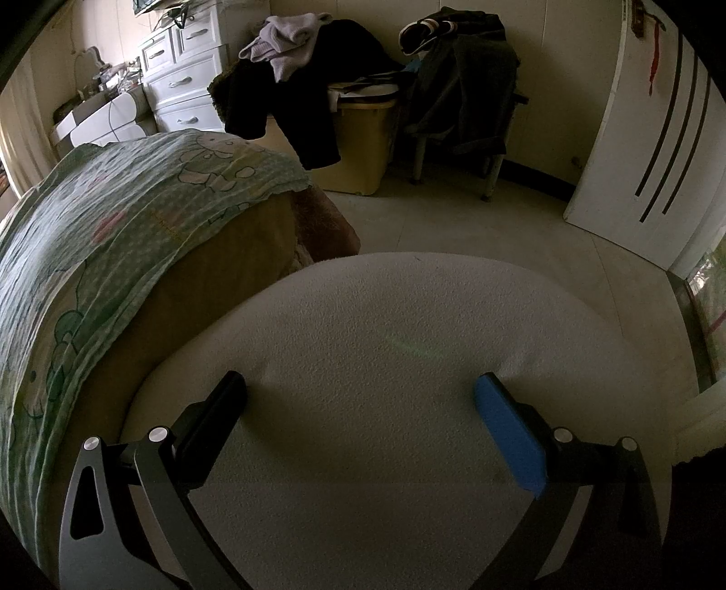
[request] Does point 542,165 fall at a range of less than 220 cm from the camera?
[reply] Yes.
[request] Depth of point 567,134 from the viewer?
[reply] Approx. 89.8 cm.
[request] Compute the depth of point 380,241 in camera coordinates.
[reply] Approx. 100.4 cm.
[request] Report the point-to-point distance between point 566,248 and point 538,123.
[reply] Approx. 62.1 cm.
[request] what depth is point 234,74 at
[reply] Approx. 55.3 cm.
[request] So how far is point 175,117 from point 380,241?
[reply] Approx. 106.3 cm.
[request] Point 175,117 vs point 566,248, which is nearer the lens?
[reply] Point 175,117.
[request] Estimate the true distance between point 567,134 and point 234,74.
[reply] Approx. 143.3 cm.
